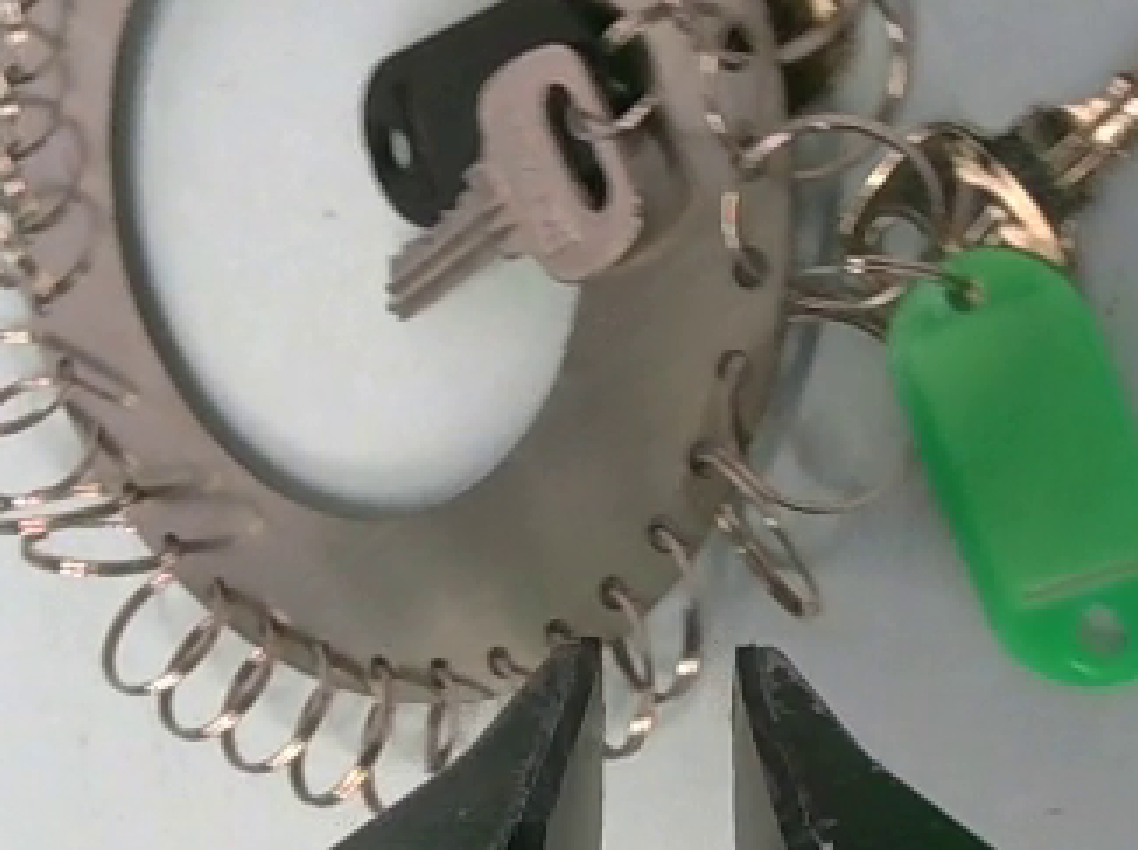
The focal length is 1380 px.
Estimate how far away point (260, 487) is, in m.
0.206
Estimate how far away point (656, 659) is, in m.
0.179
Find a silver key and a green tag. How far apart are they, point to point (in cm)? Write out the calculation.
Silver key: at (558, 166), depth: about 15.8 cm
Green tag: at (1038, 466), depth: about 14.5 cm
Gap across the image: about 6.3 cm
Depth gap = 15.8 - 14.5 = 1.3 cm
Total distance = sqrt(gap across the image^2 + depth gap^2) = sqrt(6.3^2 + 1.3^2) = 6.4 cm
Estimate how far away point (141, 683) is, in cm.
23.0
